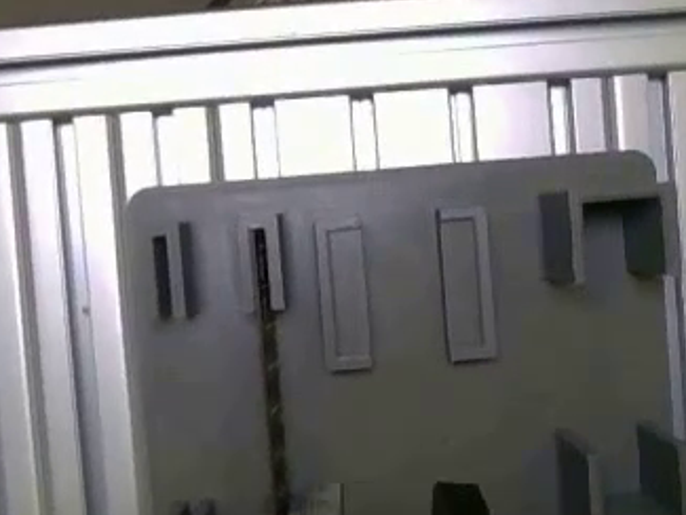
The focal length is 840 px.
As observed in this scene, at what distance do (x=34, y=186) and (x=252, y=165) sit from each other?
0.087 m

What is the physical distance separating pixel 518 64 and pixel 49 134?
18.8 centimetres

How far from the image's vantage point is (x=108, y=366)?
0.329 m

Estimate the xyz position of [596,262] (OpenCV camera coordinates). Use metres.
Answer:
(0.099, 0.002, 0.328)

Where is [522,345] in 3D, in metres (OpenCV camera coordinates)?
(0.070, 0.034, 0.327)

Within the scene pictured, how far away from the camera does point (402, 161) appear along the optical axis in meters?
0.331

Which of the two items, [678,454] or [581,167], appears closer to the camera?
[678,454]

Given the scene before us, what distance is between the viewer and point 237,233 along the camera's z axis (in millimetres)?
320

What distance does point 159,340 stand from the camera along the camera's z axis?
32.2cm

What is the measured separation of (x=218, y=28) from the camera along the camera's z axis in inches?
12.86

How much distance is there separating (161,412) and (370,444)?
0.082m

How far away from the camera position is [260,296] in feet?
1.001

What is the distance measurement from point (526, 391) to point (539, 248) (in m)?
0.056

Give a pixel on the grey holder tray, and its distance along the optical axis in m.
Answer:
(488, 440), 0.328 m

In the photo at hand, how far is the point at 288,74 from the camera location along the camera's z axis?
32.9 cm

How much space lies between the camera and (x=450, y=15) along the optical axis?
330 millimetres

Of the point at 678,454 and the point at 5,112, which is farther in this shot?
the point at 5,112
